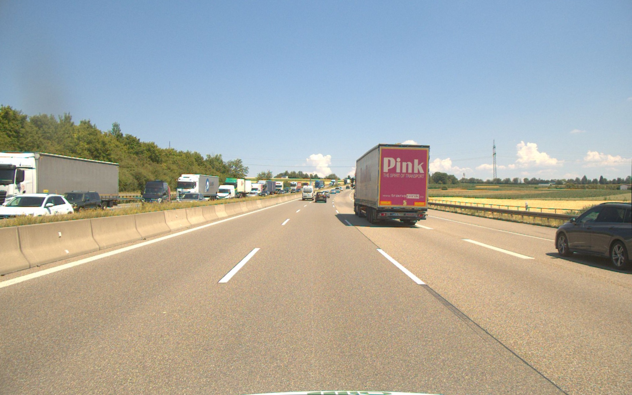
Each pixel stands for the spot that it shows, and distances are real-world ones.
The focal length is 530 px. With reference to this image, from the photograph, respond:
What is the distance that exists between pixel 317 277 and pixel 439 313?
3.50 meters

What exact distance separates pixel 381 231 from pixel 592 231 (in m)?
10.8

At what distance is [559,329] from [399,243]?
11.3 metres

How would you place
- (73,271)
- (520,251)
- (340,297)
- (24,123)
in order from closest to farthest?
1. (340,297)
2. (73,271)
3. (520,251)
4. (24,123)

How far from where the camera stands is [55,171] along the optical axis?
36.7 meters

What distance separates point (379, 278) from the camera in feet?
32.8

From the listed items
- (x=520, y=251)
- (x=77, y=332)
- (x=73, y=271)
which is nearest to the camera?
(x=77, y=332)

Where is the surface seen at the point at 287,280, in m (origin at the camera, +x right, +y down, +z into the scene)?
(-0.62, 1.50, 9.73)

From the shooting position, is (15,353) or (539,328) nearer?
(15,353)

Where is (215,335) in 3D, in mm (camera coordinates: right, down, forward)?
(-1166, 1480, 5836)

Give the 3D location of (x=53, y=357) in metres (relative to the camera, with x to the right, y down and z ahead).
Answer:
(-2.53, 1.47, 5.01)

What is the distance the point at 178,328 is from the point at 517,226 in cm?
2606

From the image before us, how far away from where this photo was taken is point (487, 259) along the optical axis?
13.6m

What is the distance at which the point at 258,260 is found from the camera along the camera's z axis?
41.5 ft

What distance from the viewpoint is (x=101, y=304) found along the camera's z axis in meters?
7.37

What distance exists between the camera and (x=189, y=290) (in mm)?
8510

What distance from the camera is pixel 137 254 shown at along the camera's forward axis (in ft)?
44.5

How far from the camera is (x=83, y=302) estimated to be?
7.55 metres

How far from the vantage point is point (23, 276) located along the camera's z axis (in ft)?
32.2

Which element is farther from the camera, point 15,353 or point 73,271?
point 73,271

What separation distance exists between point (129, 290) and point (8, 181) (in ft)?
93.7

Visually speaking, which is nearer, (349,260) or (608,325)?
(608,325)

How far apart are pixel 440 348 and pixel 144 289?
16.9 ft
